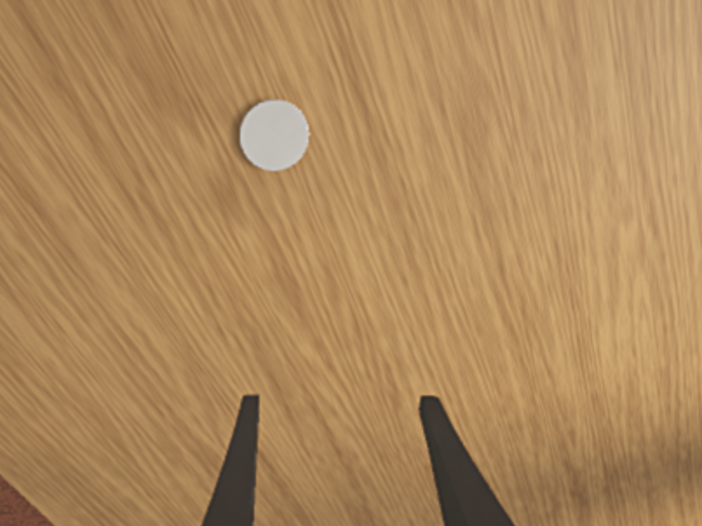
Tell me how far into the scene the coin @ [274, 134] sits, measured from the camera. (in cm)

about 19 cm

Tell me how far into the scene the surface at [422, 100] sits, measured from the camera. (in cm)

about 19 cm

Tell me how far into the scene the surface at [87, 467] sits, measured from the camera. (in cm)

about 24 cm

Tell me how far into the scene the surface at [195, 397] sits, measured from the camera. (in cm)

about 23 cm

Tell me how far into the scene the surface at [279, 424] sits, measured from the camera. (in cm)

about 24 cm

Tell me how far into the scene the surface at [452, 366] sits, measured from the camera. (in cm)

about 25 cm

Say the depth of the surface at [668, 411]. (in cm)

about 28 cm

